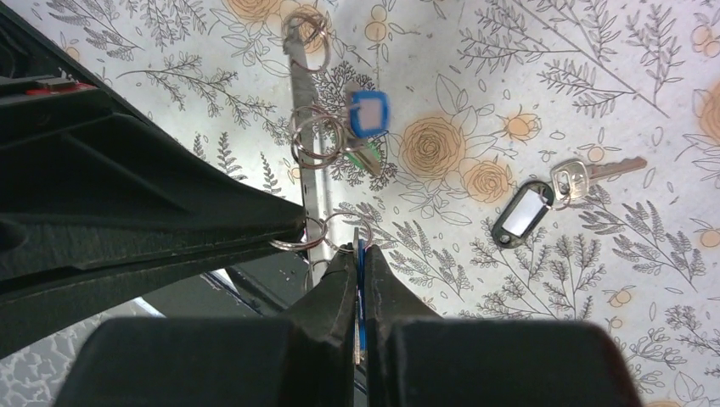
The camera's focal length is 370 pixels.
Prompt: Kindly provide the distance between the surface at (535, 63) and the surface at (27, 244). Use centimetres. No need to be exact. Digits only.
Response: 24

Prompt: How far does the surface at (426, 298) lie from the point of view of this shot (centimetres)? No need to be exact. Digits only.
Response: 26

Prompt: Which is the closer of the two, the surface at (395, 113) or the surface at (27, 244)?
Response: surface at (27, 244)

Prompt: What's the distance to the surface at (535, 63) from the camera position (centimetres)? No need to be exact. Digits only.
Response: 21

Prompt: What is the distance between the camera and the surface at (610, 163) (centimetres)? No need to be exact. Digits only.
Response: 22

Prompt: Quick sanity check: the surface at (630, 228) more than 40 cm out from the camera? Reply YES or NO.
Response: NO

